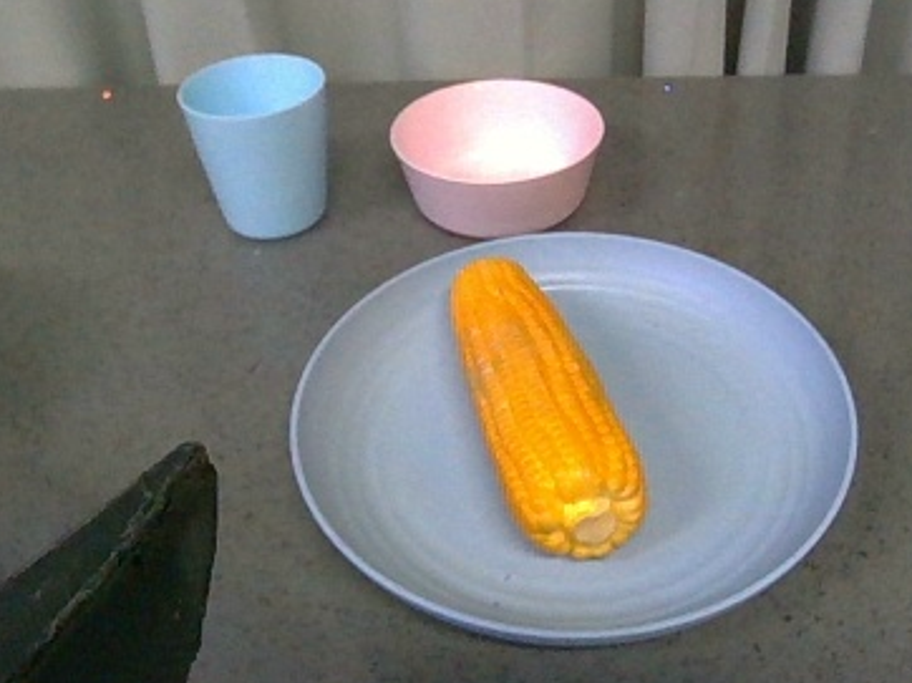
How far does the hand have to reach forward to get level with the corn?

approx. 0.191 meters

